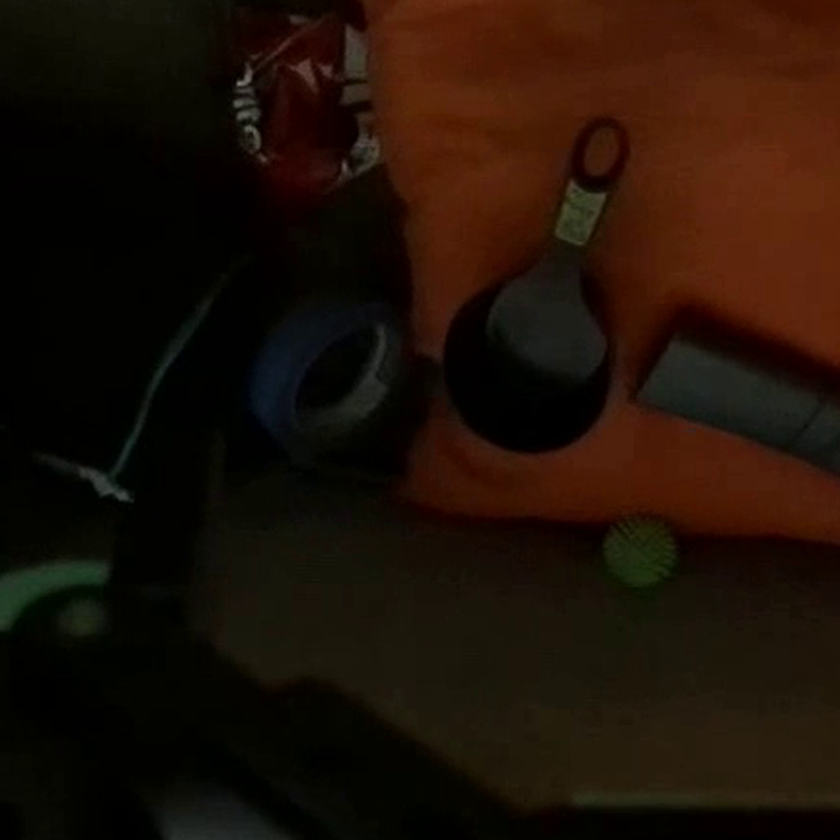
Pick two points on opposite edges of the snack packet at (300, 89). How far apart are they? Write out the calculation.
Physical span ≈ 9.8 cm
Edges: (292, 15), (313, 199)
Span in pixels = sqrt((313 - 292)^2 + (199 - 15)^2) = 185 px
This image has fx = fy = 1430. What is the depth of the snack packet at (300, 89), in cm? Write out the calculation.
Depth = focal length * physical span / span in pixels = 1430 * 9.8 / 185 = 75.8 cm
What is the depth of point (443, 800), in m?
0.087
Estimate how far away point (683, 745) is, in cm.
69.8
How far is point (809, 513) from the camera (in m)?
0.733
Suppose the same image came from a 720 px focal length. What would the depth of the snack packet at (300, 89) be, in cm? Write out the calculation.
Depth = focal length * physical span / span in pixels = 720 * 9.8 / 185 = 38.1 cm
